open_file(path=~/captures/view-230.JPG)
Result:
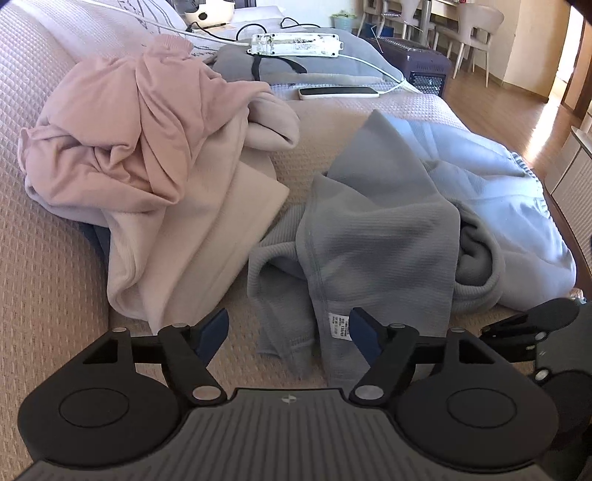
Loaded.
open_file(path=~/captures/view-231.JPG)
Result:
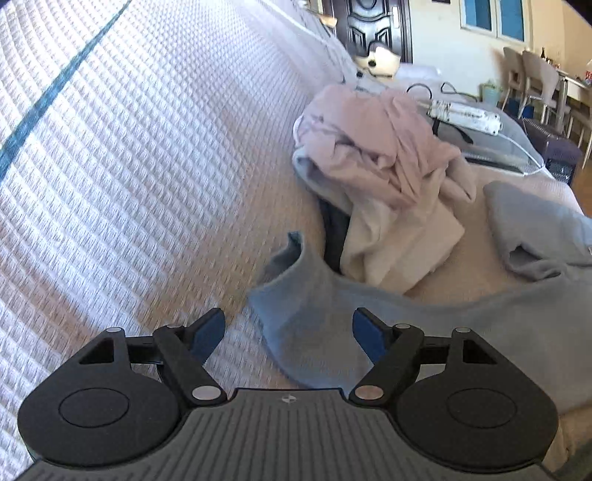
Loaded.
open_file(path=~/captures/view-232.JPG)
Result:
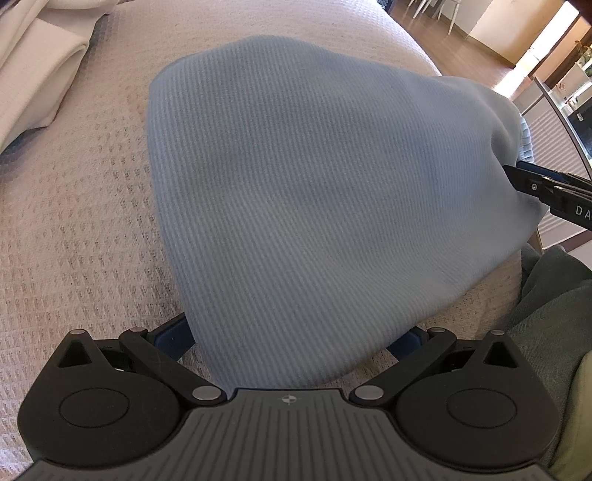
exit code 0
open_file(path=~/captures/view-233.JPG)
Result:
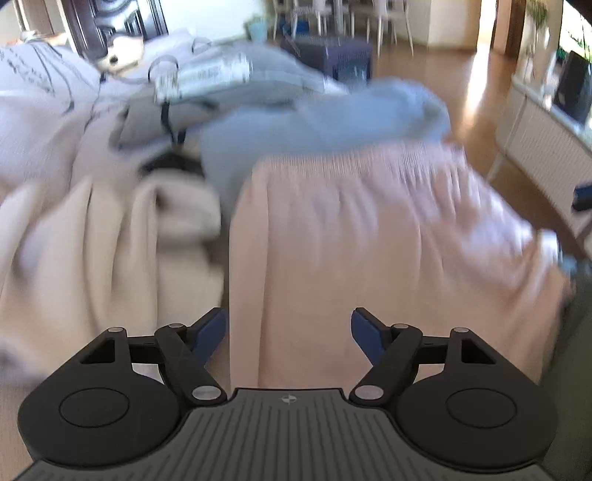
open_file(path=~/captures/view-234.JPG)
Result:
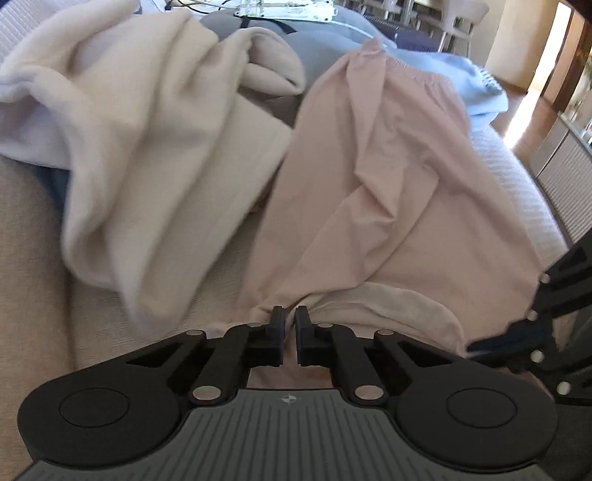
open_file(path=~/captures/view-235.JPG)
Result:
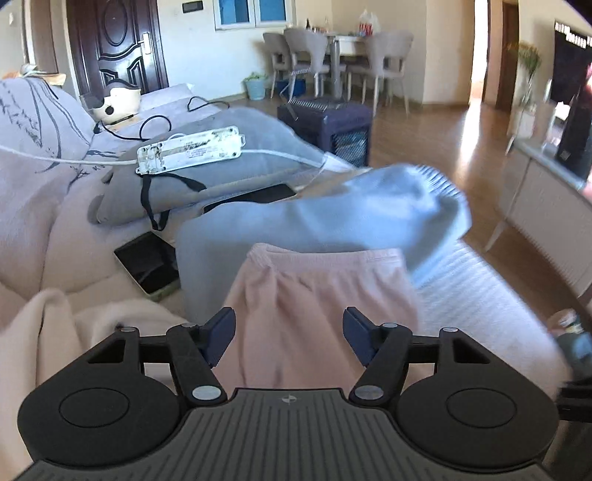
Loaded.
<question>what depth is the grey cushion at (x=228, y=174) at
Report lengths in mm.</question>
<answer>423 mm</answer>
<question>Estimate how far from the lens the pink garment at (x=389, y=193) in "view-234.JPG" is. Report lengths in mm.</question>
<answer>196 mm</answer>
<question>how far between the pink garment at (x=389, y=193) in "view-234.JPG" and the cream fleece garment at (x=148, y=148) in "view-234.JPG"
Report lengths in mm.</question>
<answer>164 mm</answer>
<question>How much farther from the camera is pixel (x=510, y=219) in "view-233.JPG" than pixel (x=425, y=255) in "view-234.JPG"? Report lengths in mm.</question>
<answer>107 mm</answer>
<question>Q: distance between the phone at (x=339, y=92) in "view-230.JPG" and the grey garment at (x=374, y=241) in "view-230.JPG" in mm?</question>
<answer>384 mm</answer>
